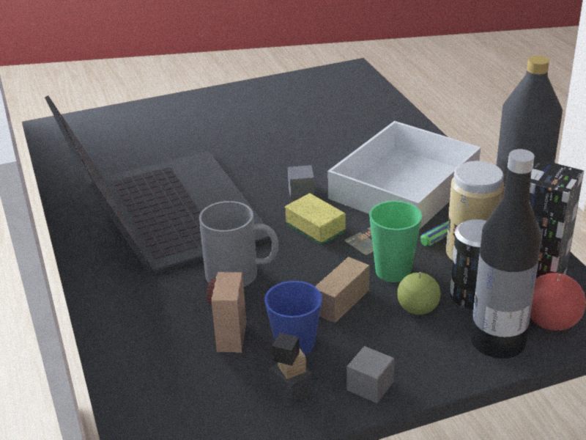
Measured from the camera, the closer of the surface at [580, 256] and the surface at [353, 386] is the surface at [353, 386].
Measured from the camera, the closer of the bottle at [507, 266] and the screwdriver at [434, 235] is the bottle.
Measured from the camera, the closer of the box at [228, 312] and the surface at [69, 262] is the box at [228, 312].
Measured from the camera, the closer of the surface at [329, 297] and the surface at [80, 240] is the surface at [329, 297].
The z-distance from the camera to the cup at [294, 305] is 4 feet.
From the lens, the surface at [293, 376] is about 4 feet away.
